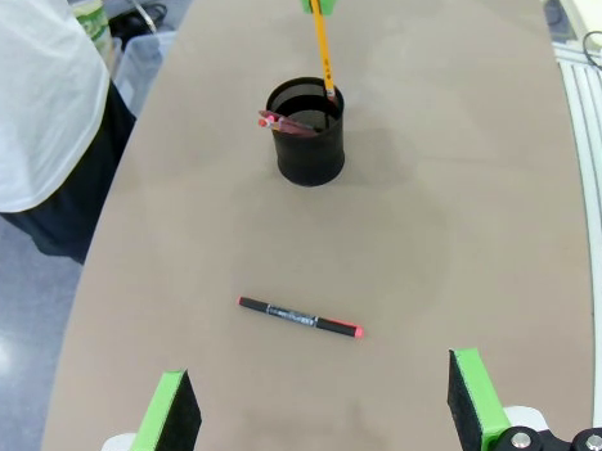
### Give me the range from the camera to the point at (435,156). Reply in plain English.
The point at (435,156) lies at roughly 22.0 in from the camera.

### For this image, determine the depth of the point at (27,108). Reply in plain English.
The distance between the lens and the point at (27,108) is 21.7 in.

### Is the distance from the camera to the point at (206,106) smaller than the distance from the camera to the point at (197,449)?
No

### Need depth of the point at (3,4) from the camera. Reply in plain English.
The camera is separated from the point at (3,4) by 18.0 in.

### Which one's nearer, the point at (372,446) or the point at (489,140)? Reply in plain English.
Of the point at (372,446) and the point at (489,140), nearest the camera position is the point at (372,446).

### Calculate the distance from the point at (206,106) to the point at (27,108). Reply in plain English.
In the real scene, the point at (206,106) and the point at (27,108) are separated by 10.0 in, point to point.

